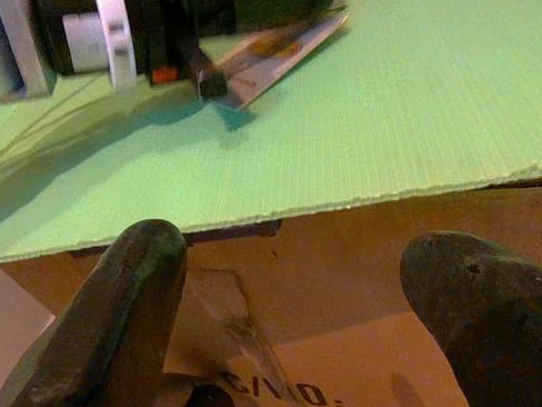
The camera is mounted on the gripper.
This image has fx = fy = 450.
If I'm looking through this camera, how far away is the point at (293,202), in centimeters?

16.1 cm

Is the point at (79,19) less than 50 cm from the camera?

Yes

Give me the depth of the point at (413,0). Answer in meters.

0.247 m

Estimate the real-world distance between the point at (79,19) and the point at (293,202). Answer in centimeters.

12.1 cm

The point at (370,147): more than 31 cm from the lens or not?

No

